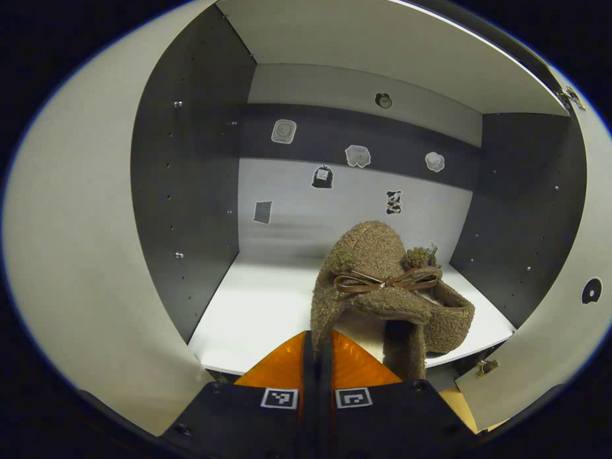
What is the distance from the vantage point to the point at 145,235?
13.0cm

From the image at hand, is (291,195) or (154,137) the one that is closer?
(154,137)

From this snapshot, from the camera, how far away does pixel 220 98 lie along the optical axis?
0.688 ft

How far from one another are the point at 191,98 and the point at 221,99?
0.276 ft

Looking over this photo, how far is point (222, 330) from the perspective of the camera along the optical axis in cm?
22.4

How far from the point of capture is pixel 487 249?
32.4cm

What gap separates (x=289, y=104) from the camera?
0.329m

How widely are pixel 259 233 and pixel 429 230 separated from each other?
0.375 metres

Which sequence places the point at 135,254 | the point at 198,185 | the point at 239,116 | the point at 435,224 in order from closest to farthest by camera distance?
the point at 135,254, the point at 198,185, the point at 239,116, the point at 435,224

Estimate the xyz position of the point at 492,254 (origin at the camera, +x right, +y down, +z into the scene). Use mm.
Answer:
(384, 56, 308)

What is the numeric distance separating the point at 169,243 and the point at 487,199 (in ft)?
1.821

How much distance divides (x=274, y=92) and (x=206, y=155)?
0.222 m

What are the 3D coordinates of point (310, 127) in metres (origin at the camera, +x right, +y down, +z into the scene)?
(0.007, -0.212, 0.349)

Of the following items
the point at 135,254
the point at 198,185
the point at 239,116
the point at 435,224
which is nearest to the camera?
the point at 135,254

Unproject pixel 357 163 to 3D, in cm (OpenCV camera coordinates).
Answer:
(9.7, -14.3, 37.8)

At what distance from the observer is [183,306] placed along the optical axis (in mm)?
190

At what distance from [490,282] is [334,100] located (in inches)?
20.32

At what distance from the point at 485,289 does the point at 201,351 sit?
20.21 inches

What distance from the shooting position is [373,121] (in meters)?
0.345

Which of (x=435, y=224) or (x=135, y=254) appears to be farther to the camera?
(x=435, y=224)

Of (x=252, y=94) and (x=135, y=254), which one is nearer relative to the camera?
(x=135, y=254)

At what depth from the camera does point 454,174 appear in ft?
1.218

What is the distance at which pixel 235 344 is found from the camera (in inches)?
8.06
